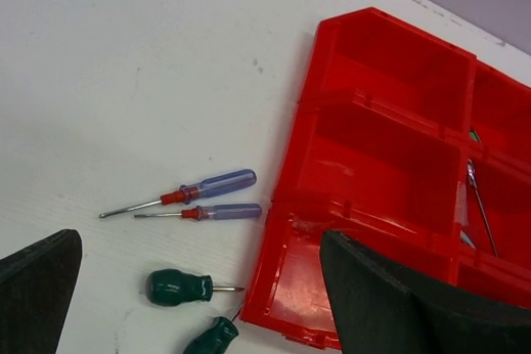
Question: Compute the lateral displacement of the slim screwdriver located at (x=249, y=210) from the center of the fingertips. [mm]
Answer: About 41mm right.

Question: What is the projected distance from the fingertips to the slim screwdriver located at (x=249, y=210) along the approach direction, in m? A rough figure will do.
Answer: Roughly 0.16m.

